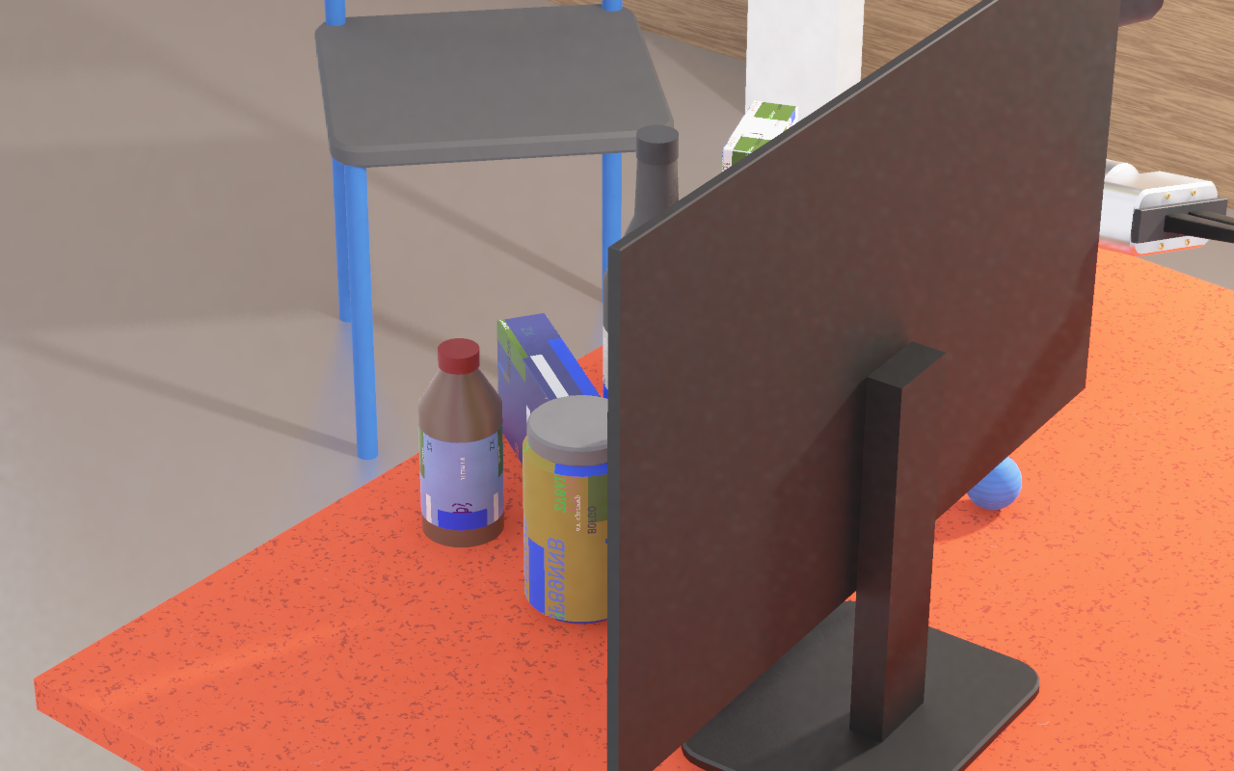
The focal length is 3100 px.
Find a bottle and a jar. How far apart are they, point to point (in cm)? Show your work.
Bottle: at (461, 451), depth ≈ 222.1 cm
Jar: at (566, 509), depth ≈ 212.5 cm
Gap in the image plane ≈ 8.6 cm
Depth gap = 222.1 - 212.5 = 9.6 cm
Straight-line distance = √(gap in the image plane² + depth gap²) = √(8.6² + 9.6²) = 12.9 cm
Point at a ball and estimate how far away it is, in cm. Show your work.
Position in the image: (998, 487)
Edges: (979, 506), (1019, 471)
Span in the image = √((1019 - 979)² + (506 - 471)²) = 53 px
Physical span ≈ 3.9 cm
Depth = focal length · physical span / span in the image = 3100 · 3.9 / 53 = 228.1 cm
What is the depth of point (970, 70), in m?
1.92
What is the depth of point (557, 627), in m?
2.17
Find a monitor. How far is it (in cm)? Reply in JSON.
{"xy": [847, 400], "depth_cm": 191.0}
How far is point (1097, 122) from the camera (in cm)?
210.7
